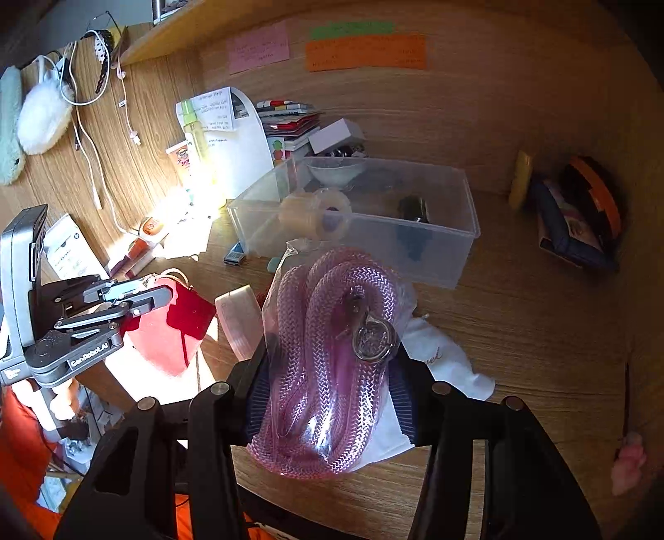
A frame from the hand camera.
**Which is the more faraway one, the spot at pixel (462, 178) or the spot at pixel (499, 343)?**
The spot at pixel (462, 178).

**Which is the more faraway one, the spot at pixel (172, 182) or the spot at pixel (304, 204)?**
The spot at pixel (172, 182).

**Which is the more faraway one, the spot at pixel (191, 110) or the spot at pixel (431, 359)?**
The spot at pixel (191, 110).

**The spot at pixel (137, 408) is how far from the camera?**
58 millimetres.

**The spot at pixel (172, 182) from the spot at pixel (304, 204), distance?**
354 millimetres.

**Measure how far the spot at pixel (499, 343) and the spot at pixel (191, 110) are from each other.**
524 millimetres.

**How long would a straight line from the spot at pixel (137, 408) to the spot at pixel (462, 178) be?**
355 millimetres.

